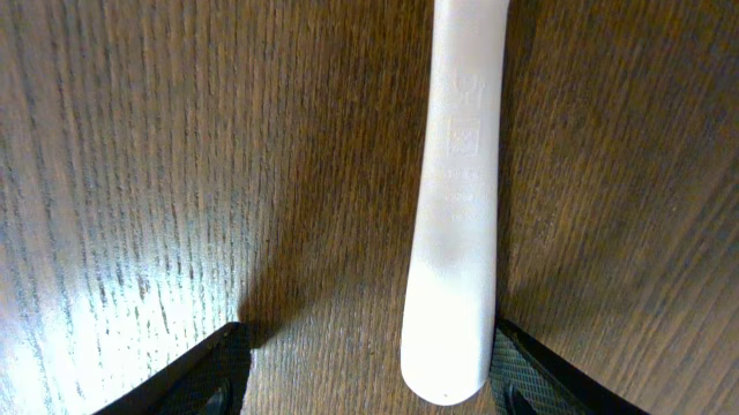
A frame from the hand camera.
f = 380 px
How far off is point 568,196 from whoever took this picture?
8.0 cm
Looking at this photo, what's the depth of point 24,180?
8.1 cm
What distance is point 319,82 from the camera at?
7.1 cm
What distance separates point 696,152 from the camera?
7.5 cm
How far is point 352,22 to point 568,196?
5.6 cm
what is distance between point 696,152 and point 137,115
11.3 cm
